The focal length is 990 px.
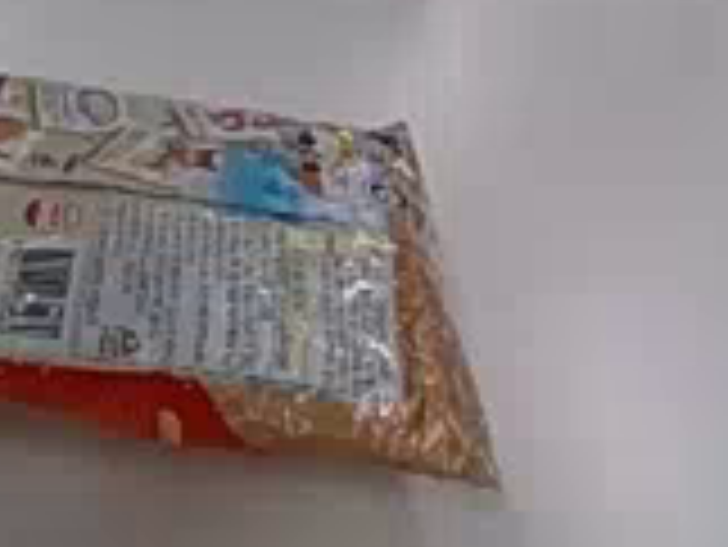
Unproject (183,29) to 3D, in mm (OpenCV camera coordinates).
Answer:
(-90, -122, 485)

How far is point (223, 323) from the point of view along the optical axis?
26.1cm

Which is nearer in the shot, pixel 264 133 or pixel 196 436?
pixel 196 436

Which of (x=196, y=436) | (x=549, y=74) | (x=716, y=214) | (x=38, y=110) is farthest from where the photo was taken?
(x=549, y=74)

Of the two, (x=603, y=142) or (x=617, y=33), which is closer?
(x=603, y=142)

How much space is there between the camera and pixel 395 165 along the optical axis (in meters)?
0.35

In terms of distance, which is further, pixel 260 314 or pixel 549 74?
pixel 549 74

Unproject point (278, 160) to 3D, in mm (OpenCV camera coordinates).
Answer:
(-29, -38, 326)

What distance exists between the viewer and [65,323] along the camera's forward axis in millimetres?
247

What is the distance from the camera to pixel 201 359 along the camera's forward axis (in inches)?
9.81

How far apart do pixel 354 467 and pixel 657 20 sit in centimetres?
41.9

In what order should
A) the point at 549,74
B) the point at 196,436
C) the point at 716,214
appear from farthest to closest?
the point at 549,74, the point at 716,214, the point at 196,436

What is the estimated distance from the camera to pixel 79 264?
263mm

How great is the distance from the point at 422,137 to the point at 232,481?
0.22m

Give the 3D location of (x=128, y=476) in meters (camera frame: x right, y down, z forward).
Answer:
(-0.068, 0.058, 0.281)

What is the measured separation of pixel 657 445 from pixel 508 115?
0.666 feet

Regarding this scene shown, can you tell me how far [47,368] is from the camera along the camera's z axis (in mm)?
240

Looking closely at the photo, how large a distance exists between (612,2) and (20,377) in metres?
0.49

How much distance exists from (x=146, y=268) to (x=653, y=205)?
0.26 m

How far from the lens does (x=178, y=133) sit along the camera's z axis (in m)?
0.33

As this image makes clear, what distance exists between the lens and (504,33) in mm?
549

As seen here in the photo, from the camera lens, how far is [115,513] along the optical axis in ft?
0.89

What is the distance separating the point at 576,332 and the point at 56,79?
0.813 feet
